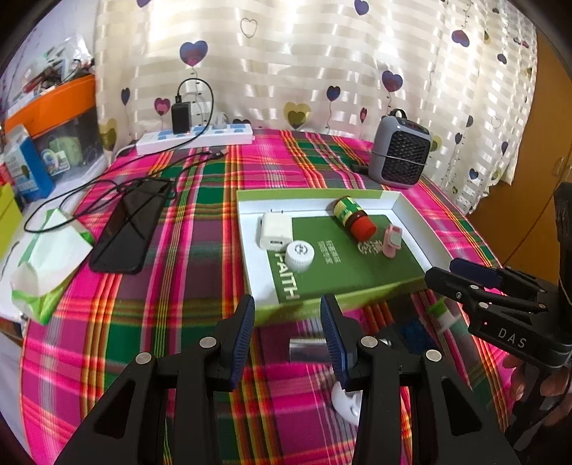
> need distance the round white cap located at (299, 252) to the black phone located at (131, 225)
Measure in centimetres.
About 20.0 centimetres apart.
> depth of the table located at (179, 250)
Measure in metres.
0.214 metres or so.
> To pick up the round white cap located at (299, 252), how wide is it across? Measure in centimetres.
roughly 2.6 centimetres
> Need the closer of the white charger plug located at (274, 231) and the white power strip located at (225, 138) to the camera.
The white charger plug is nearer the lens.
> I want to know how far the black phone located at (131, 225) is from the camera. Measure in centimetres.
I'd estimate 21.6 centimetres.
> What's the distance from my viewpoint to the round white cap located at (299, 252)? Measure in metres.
The depth is 0.207 metres.
